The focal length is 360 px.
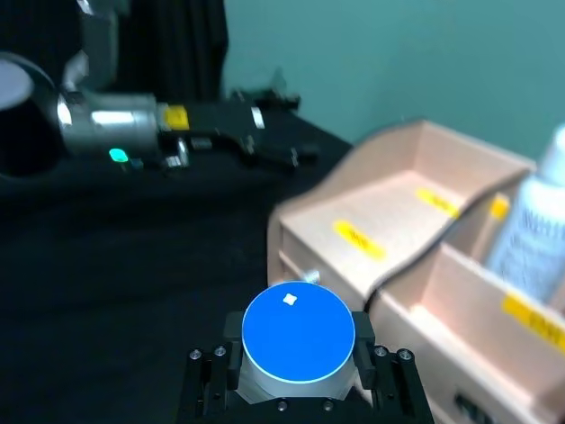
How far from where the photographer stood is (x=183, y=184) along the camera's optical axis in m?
0.499

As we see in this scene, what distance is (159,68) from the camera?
0.903 m

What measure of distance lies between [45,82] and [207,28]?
0.663m

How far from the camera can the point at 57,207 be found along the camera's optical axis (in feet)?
1.445

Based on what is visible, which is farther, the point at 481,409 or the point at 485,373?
the point at 485,373

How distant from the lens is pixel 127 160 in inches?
12.62

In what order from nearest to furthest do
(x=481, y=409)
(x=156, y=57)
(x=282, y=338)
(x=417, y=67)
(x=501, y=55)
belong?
(x=282, y=338) → (x=481, y=409) → (x=501, y=55) → (x=417, y=67) → (x=156, y=57)

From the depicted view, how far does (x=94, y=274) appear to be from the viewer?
0.351 m

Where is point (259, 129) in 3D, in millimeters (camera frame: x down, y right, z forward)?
(-78, -22, 334)

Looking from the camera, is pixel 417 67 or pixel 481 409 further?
pixel 417 67

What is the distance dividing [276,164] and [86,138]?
163 mm

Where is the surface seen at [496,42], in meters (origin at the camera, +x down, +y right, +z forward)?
(-0.193, 0.243, 0.402)

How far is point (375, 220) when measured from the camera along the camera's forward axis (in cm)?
30.2

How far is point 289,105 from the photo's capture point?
0.379 metres

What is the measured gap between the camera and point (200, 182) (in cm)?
50.6

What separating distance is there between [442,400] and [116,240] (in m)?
0.346

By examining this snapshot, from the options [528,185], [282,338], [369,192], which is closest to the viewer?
[282,338]

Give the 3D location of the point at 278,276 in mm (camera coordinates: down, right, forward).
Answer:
(61, -4, 334)

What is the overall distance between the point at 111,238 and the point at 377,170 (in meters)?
0.299

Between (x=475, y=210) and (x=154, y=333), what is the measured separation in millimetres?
270

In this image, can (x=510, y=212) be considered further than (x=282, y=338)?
Yes

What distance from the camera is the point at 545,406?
21.3 cm

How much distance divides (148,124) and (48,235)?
20.4cm
